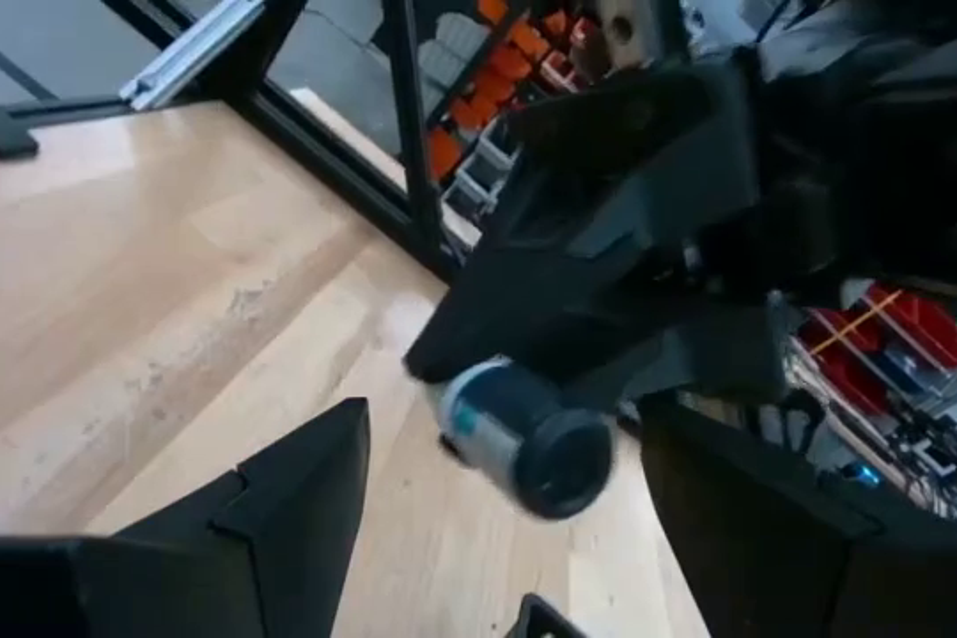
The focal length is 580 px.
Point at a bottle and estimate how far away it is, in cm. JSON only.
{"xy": [520, 435], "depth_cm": 8.4}
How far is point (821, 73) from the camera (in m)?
0.117
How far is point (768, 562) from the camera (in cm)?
6.9
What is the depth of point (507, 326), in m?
0.104
